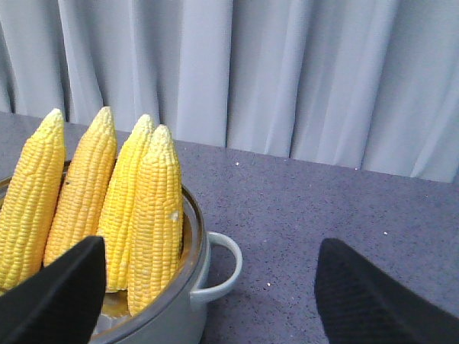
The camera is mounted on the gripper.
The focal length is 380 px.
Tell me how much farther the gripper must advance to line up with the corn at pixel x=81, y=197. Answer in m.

~0.248 m

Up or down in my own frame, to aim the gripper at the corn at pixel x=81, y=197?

Down

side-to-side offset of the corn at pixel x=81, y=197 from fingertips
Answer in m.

Left 0.132 m

